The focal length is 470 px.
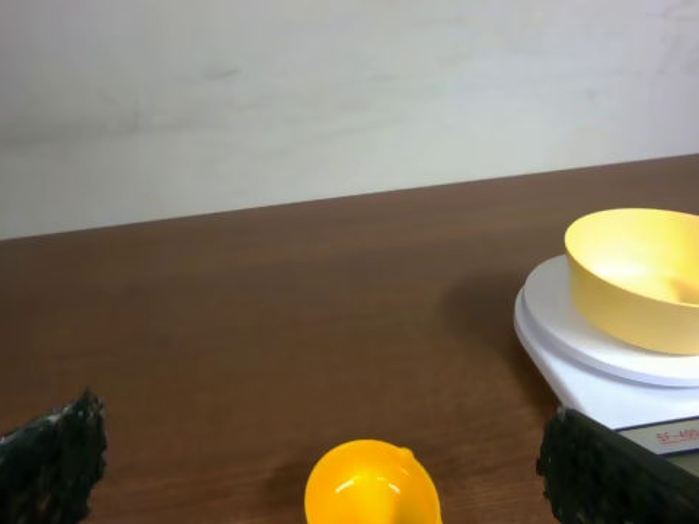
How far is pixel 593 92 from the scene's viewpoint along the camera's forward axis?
1.974ft

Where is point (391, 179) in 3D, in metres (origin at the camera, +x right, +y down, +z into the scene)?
(0.053, -0.108, 0.624)

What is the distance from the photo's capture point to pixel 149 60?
51.4 cm

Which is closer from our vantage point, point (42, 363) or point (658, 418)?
point (658, 418)

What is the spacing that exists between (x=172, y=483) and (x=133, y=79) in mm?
440

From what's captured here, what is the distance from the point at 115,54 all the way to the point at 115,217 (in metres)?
0.199

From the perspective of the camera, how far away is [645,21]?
56.7 centimetres

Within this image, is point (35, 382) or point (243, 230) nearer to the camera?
point (35, 382)

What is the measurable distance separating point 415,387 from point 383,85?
378mm

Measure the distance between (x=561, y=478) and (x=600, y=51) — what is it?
62.2 cm

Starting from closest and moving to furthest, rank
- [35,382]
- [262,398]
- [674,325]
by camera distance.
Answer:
1. [674,325]
2. [262,398]
3. [35,382]

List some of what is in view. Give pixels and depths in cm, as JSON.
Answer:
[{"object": "white scale", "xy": [673, 408], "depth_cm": 27.1}, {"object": "small yellow scoop", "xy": [372, 488], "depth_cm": 24.2}, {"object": "pale yellow bowl", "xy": [677, 277], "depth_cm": 34.1}]

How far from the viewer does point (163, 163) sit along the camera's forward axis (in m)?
0.573

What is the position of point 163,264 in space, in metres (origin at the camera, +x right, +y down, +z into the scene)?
(-0.203, 0.002, 0.508)

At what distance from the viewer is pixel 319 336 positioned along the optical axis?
0.384 metres

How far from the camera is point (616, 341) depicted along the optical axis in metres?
0.299

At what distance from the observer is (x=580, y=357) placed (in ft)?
0.981

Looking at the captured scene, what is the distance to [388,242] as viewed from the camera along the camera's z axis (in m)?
0.514
